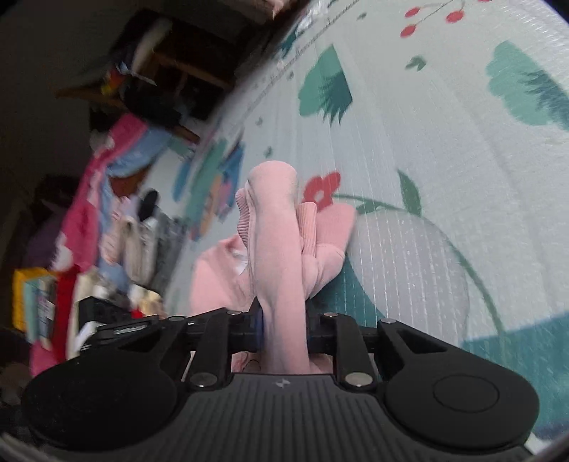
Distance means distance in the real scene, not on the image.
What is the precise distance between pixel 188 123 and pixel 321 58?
3.857ft

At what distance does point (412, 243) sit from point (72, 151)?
133.84 inches

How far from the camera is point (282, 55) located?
22.66 inches

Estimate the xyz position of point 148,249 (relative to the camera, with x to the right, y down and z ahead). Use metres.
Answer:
(-0.347, 0.023, 0.633)

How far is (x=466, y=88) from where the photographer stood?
0.447ft

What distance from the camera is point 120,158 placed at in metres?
1.010

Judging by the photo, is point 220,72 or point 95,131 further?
point 95,131

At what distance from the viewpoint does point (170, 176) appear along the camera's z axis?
1.171 metres

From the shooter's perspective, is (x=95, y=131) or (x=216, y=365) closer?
(x=216, y=365)

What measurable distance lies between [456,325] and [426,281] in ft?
0.108

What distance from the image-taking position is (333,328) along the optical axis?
0.099 meters

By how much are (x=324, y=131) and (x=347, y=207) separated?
0.126 meters

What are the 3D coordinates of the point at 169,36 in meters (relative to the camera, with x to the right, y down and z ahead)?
(-0.539, -0.987, 0.908)

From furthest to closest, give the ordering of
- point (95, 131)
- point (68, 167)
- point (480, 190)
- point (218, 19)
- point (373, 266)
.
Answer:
point (68, 167), point (95, 131), point (218, 19), point (373, 266), point (480, 190)

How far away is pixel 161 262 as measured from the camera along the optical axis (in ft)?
2.249

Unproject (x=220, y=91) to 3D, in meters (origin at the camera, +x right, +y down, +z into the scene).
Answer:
(-0.341, -0.833, 1.284)

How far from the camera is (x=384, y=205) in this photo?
0.181m

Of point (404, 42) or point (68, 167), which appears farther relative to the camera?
point (68, 167)

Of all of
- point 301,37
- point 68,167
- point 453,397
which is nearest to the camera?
point 453,397

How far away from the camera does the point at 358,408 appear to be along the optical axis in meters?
0.044

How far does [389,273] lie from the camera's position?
16.1cm

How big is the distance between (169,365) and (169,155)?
4.428ft

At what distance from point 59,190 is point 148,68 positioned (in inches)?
113.68
